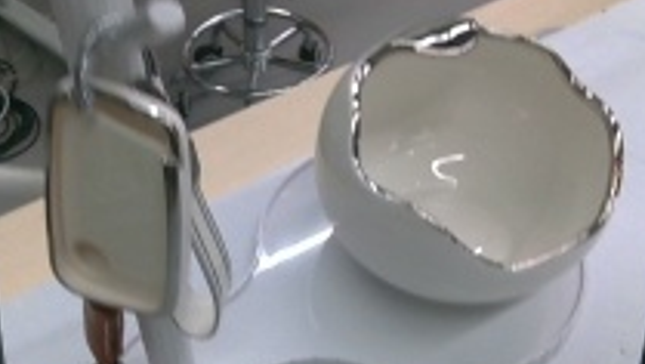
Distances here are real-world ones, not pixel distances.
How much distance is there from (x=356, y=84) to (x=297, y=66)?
3.794ft

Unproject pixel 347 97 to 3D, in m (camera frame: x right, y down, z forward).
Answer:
(0.010, -0.036, 0.297)

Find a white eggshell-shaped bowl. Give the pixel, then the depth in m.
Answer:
(476, 186), 0.363 m

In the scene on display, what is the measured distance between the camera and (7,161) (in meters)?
1.337

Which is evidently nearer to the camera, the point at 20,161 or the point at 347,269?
the point at 347,269

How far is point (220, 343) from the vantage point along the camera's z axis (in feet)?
1.009

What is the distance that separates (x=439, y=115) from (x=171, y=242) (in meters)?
0.206

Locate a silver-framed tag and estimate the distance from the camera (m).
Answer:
(115, 202), 0.182 m

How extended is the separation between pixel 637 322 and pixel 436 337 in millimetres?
107

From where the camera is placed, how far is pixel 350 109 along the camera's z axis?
0.947 feet

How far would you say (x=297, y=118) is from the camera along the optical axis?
1.574 ft

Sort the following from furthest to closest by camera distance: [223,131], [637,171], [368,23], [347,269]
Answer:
[368,23] → [223,131] → [637,171] → [347,269]

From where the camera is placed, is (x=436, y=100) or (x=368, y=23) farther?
(x=368, y=23)

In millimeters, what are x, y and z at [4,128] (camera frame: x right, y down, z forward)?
(-698, -120, 1416)

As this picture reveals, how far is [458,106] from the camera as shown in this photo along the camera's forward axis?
35.5 centimetres

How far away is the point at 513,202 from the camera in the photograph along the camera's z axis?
35.8 centimetres

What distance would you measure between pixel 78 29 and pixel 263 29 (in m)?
1.314

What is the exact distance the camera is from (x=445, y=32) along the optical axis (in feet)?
0.999

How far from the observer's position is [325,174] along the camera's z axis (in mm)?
307
